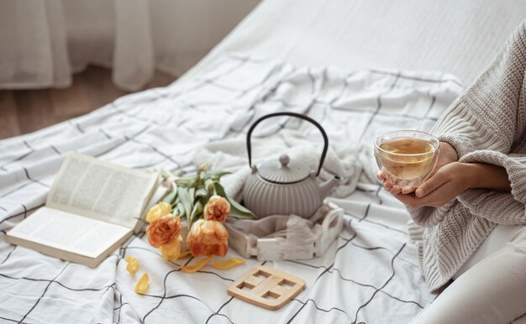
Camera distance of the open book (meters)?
1.78 metres
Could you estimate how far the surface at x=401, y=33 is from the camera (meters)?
2.21 metres
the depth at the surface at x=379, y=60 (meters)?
2.23 metres
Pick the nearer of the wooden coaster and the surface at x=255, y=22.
the wooden coaster
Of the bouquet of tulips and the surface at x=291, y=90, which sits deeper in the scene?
the surface at x=291, y=90
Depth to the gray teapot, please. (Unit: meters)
1.70 metres
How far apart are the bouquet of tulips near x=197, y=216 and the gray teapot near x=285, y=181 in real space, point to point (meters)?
0.16 metres
